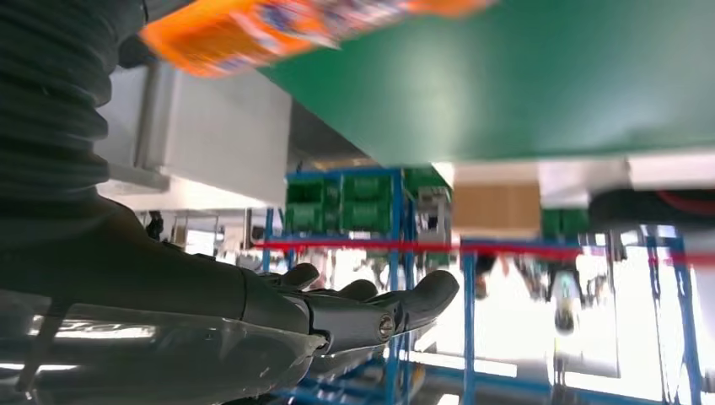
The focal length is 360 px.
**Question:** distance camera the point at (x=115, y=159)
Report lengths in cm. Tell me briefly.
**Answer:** About 104.9 cm from the camera.

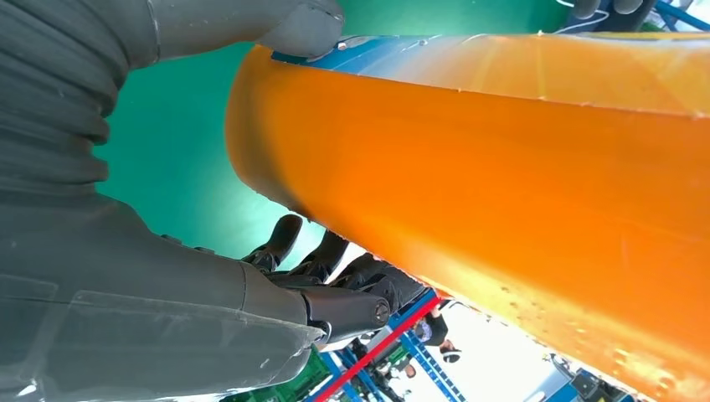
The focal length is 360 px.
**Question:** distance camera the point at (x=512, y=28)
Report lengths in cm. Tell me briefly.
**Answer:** About 55.9 cm from the camera.

